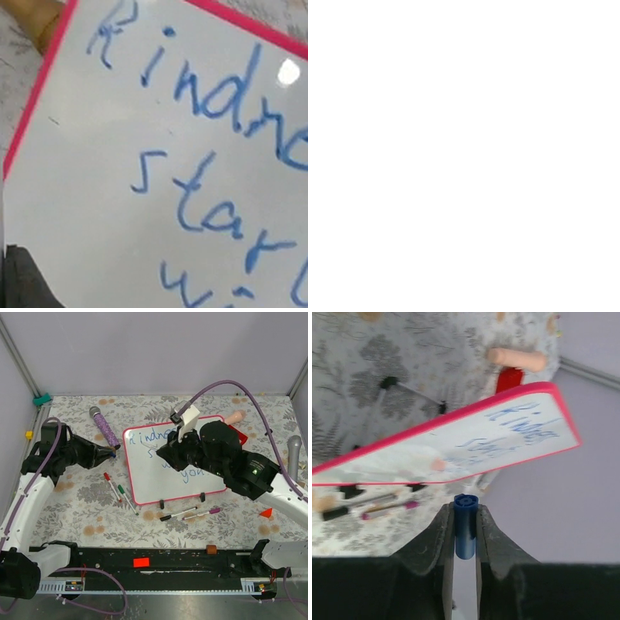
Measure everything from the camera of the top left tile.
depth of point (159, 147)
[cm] approx. 35 cm
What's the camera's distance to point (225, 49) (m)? approx. 0.33 m
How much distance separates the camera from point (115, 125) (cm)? approx. 36 cm
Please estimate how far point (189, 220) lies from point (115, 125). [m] approx. 0.07 m
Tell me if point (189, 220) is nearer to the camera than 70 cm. yes
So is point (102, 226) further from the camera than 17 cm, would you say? yes
